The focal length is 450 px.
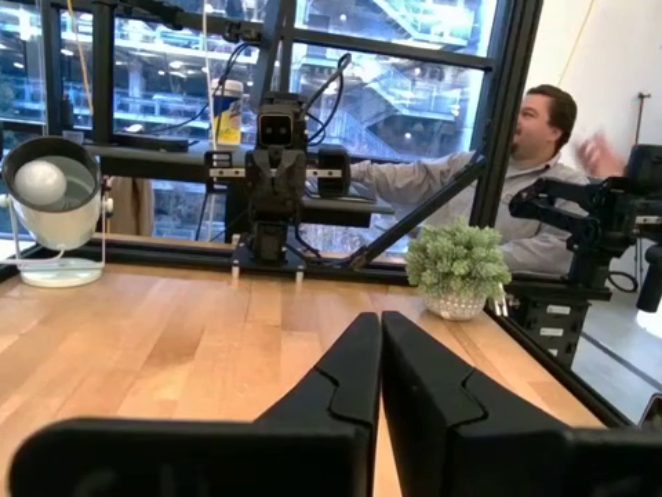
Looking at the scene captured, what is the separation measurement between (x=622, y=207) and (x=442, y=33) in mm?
2341

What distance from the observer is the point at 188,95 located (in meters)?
2.78

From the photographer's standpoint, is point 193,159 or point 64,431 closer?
point 64,431

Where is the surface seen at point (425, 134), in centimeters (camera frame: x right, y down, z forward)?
(60.6, -73.1, 288.4)

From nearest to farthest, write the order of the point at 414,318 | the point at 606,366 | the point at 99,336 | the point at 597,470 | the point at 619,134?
1. the point at 597,470
2. the point at 99,336
3. the point at 414,318
4. the point at 606,366
5. the point at 619,134

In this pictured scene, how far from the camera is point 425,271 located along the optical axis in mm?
634

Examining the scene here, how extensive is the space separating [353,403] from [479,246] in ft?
1.95

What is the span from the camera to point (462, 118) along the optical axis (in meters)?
2.89

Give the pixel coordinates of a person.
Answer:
(528, 166)

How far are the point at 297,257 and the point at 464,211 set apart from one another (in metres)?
0.31

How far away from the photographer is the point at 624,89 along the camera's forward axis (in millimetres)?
2897

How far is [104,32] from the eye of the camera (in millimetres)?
1028

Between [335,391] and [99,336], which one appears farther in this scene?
[99,336]

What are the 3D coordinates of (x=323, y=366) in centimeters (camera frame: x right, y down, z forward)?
(-0.1, 2.0, 7.5)

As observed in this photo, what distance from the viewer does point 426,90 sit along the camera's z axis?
2.81 meters

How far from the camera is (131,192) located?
271.5 cm

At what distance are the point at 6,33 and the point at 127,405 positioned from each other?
11.409ft

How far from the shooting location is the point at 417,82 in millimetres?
2786
